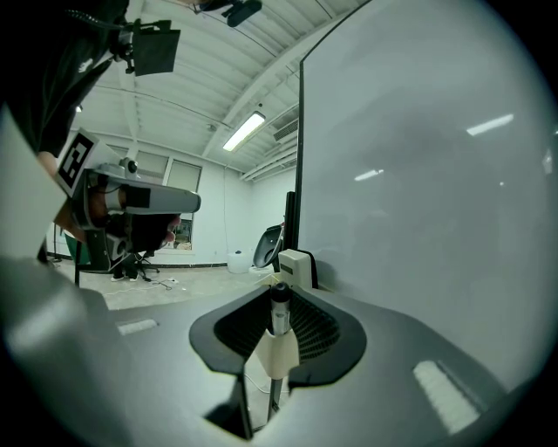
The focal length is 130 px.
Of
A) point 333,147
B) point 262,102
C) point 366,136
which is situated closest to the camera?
point 366,136

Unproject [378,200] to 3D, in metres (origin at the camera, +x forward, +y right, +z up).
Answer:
(0.140, 0.123, 0.026)

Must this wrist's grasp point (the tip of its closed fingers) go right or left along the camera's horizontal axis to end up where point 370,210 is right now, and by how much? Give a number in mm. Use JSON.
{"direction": "right", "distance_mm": 123}

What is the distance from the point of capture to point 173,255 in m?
2.759

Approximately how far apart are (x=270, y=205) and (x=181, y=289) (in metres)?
2.788

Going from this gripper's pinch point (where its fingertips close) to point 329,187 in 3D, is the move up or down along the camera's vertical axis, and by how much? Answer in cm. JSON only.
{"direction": "up", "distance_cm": 11.2}

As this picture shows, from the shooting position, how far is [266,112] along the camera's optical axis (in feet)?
5.837

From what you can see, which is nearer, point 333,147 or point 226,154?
point 333,147

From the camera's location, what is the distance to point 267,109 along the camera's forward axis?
1.716m

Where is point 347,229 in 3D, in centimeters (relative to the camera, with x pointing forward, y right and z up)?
(17.8, 9.8, -1.1)

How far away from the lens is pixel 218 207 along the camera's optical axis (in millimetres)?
3601

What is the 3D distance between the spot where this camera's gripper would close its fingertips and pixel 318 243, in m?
0.140

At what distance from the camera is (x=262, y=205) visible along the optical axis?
3.826 m

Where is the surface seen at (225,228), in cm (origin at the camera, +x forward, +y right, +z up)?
(370.6, -161.3, -20.3)

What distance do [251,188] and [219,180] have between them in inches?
43.30

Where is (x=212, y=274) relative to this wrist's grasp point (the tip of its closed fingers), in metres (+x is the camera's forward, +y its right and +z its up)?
(2.681, -1.597, -1.206)

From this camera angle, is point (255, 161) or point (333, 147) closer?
point (333, 147)

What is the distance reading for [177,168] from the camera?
2857 millimetres

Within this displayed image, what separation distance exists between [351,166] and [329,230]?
10.8cm

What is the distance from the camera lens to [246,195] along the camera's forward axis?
13.708 ft

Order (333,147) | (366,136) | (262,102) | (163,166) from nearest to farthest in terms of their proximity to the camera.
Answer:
1. (366,136)
2. (333,147)
3. (262,102)
4. (163,166)

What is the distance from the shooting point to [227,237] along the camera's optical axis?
3725 millimetres

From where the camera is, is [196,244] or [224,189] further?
[224,189]

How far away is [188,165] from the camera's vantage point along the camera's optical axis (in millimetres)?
3067

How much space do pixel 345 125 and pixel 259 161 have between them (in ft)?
12.133

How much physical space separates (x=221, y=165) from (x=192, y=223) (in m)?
1.928

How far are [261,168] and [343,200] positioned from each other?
338.8 cm
